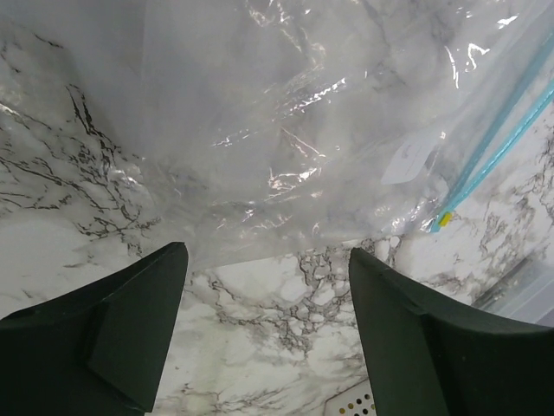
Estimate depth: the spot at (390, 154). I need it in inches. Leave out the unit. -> 9.2
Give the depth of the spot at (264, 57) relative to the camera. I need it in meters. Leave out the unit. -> 0.155
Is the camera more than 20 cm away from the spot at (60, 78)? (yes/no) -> no
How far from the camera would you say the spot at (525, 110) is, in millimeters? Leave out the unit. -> 274
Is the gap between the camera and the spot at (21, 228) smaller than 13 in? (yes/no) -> yes
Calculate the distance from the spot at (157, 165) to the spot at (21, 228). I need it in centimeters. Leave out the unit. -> 6.7
